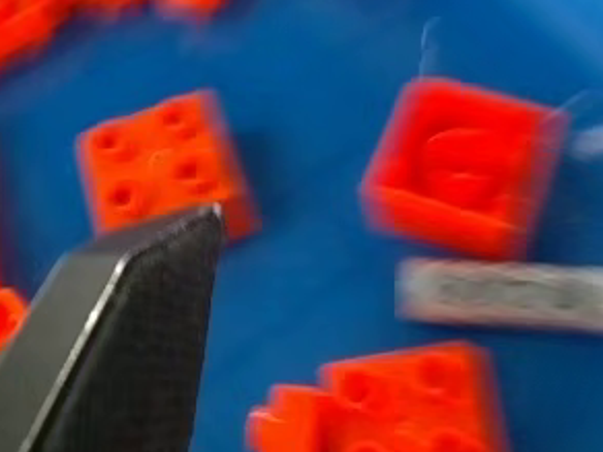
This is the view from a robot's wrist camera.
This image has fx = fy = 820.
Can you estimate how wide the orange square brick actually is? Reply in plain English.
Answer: The breadth of the orange square brick is about 3.9 cm.
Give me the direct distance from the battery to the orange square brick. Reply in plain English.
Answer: Taking depth into account, the battery and the orange square brick are 3.3 cm apart.
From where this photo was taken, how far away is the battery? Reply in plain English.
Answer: Seen from the camera, the battery lies at a depth of 16.5 cm.
